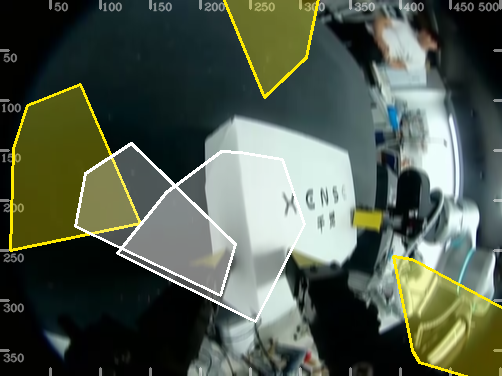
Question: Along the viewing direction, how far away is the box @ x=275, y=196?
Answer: 11.6 centimetres.

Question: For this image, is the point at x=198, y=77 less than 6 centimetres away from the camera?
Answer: Nope.

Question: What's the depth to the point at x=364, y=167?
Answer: 39.9 centimetres.

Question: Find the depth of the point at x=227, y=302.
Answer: 12.8 centimetres.

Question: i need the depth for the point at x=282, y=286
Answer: 11.9 centimetres.

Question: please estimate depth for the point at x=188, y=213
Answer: 12.1 centimetres.

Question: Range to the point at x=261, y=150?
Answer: 11.0 centimetres.

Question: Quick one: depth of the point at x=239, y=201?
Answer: 10.3 centimetres.

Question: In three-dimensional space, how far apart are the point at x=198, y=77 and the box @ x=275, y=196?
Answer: 12.3 centimetres.

